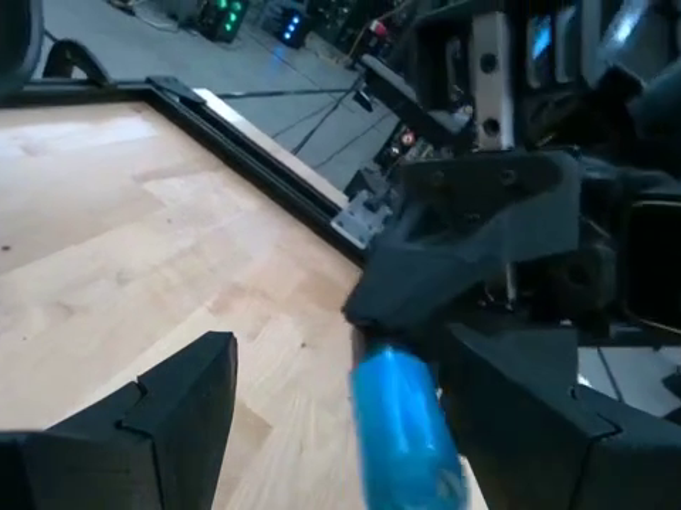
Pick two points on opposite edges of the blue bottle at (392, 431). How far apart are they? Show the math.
Real size ≈ 1.6 cm
Edge pixels: (358, 435), (447, 425)
Size in the image = √((447 - 358)² + (435 - 425)²) = 90 px
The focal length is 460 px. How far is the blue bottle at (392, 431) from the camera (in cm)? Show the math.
Depth = focal length · real size / size in the image = 460 · 1.6 / 90 = 8.2 cm
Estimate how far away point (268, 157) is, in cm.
59.4
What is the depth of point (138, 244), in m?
0.363
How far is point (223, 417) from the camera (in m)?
0.090
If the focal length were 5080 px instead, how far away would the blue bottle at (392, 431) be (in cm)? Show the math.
Depth = focal length · real size / size in the image = 5080 · 1.6 / 90 = 90.3 cm
